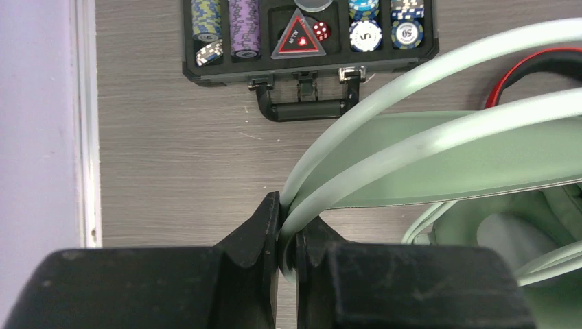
Of the pair the spot at (298,66) and the spot at (130,218), the one farther out is the spot at (130,218).
The picture puts the spot at (266,132) at a depth of 44.2 cm.
Measured from the camera, the spot at (73,175) is 52.3 cm away.
The distance between the lens and the spot at (59,39) is 50.0 cm.
The estimated depth of the spot at (561,83) from the camera is 39.5 cm.
